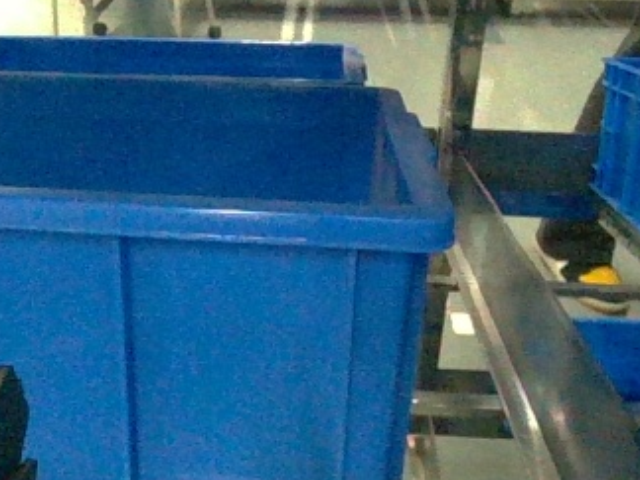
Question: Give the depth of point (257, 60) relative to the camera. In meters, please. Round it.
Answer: 0.94 meters

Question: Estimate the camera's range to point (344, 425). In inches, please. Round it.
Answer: 14 inches

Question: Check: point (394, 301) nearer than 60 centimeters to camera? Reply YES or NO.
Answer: YES

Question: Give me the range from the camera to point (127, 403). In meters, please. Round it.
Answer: 0.36 meters

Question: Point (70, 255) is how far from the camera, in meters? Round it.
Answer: 0.34 meters

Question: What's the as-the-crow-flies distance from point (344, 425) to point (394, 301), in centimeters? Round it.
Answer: 6 centimeters

